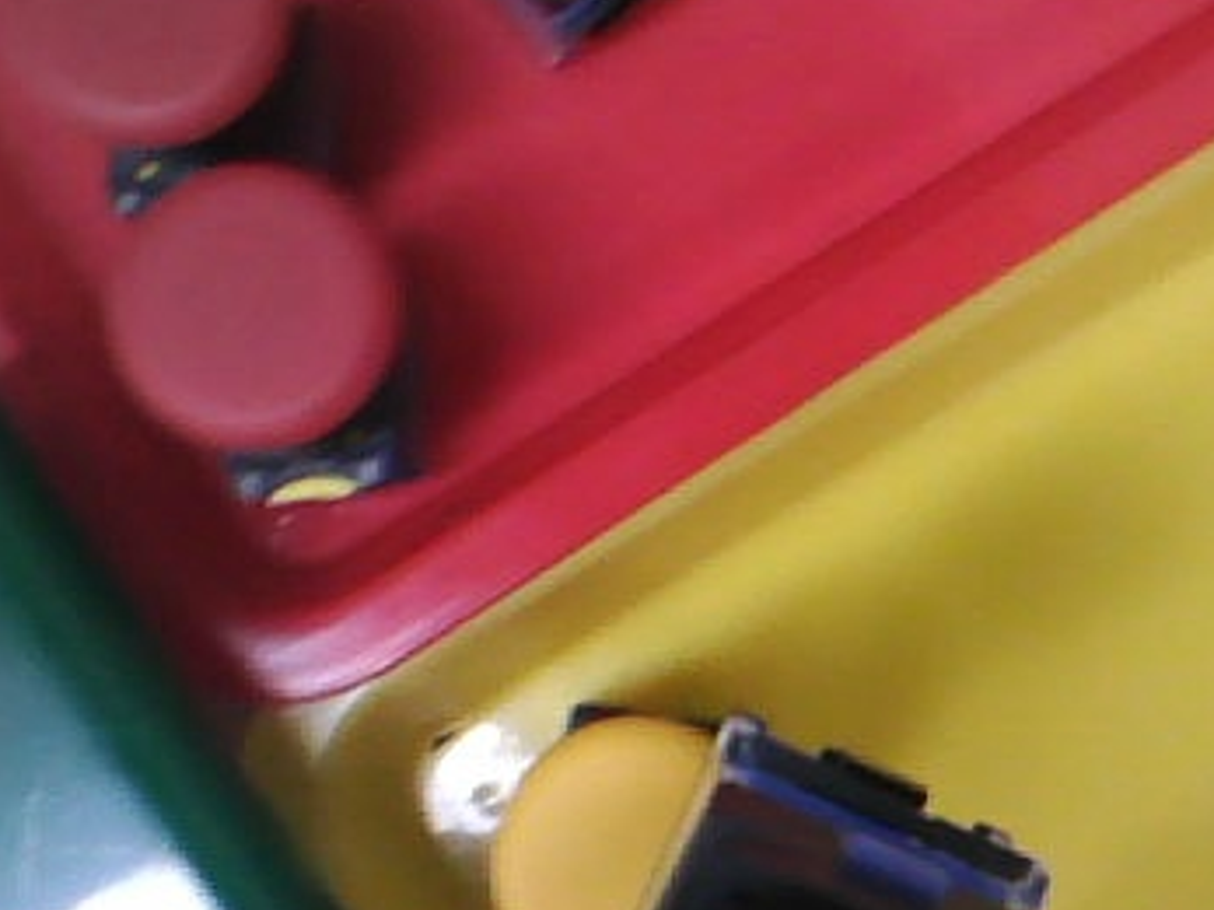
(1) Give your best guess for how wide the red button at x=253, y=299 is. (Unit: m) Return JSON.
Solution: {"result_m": 0.040}
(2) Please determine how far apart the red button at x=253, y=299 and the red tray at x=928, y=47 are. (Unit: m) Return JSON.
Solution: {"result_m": 0.146}
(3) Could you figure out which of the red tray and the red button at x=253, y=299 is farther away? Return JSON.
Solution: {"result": "red tray"}
